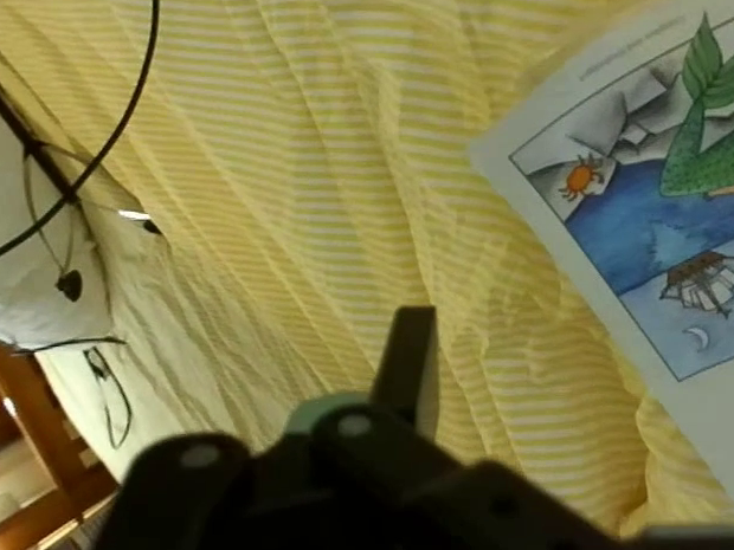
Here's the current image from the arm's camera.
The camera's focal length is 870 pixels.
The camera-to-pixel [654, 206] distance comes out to 27.2 cm.
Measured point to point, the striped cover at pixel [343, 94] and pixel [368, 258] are 11.1 cm apart.
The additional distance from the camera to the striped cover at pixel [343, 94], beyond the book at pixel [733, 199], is 25.0 cm.
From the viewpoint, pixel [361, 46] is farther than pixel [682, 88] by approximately 20.6 cm.
